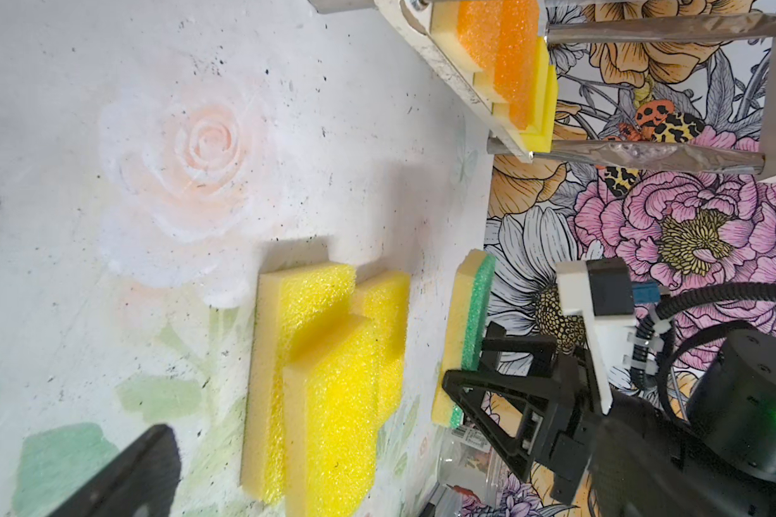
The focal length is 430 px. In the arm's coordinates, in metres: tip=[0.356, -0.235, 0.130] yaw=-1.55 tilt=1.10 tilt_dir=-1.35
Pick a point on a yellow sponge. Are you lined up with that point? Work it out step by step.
Yellow sponge: pixel (334, 369)
Where the gripper would land if lowered straight down: (79, 311)
Offset right in the image ~ 0.092 m
Offset up in the image ~ -0.068 m
Image right, in the arm's axes = (cos(yaw), sin(yaw)) = (cos(-1.55), sin(-1.55)) = (0.021, -1.000)
Image up, in the arm's axes = (-sin(yaw), cos(yaw)) = (1.000, 0.021)
Move = offset right * image right + offset up * image up = 0.092 * (0.021, -1.000) + (-0.068) * (1.000, 0.021) = (-0.066, -0.093) m
New position = tip + move = (0.356, -0.235) + (-0.066, -0.093) = (0.290, -0.328) m
Distance to move = sqrt((-0.066)**2 + (-0.093)**2) = 0.114 m
Lined up (within 0.02 m)? 0.114 >= 0.02, so no
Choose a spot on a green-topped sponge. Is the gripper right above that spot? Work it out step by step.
Green-topped sponge: pixel (473, 277)
Where the gripper would land if lowered straight down: (79, 311)
Offset right in the image ~ 0.233 m
Offset up in the image ~ -0.070 m, ignoring height (the point only appears above the landing spot because of the viewpoint)
Image right, in the arm's axes = (cos(yaw), sin(yaw)) = (cos(-1.55), sin(-1.55)) = (0.021, -1.000)
Image up, in the arm's axes = (-sin(yaw), cos(yaw)) = (1.000, 0.021)
Move = offset right * image right + offset up * image up = 0.233 * (0.021, -1.000) + (-0.070) * (1.000, 0.021) = (-0.065, -0.234) m
New position = tip + move = (0.356, -0.235) + (-0.065, -0.234) = (0.291, -0.469) m
Distance to move = sqrt((-0.065)**2 + (-0.234)**2) = 0.243 m
Lined up (within 0.02 m)? 0.243 >= 0.02, so no
